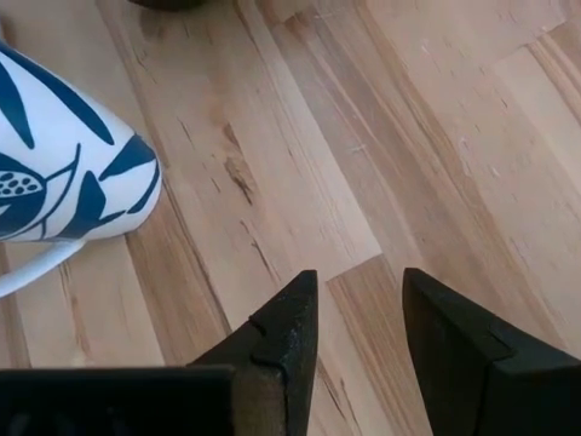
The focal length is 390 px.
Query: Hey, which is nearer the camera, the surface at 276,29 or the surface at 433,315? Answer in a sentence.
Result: In the depth comparison of the surface at 276,29 and the surface at 433,315, the closer one is the surface at 433,315.
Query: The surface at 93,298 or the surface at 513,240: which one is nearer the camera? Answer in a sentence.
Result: Between the surface at 93,298 and the surface at 513,240, the one more in the foreground is the surface at 513,240.
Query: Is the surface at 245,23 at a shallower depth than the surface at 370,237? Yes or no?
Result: No
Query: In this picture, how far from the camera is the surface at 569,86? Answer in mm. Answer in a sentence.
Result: From where the picture was taken, the surface at 569,86 is about 166 mm away.
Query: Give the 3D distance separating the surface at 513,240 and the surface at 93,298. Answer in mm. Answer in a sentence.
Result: The distance from the surface at 513,240 to the surface at 93,298 is 230 mm.
